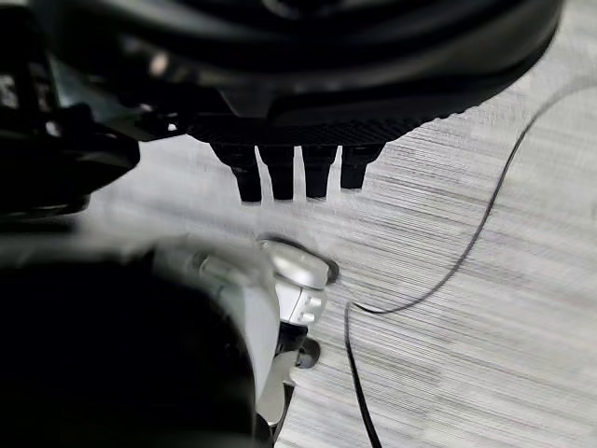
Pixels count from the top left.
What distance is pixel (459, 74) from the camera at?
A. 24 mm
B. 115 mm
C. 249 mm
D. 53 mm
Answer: D
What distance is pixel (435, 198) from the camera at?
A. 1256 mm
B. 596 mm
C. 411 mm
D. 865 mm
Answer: B
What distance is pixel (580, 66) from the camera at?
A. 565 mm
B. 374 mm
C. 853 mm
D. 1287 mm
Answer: A
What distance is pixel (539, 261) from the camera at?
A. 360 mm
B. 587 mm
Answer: B
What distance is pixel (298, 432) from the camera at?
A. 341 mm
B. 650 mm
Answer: B
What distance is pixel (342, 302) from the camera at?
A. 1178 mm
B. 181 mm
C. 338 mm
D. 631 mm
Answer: D
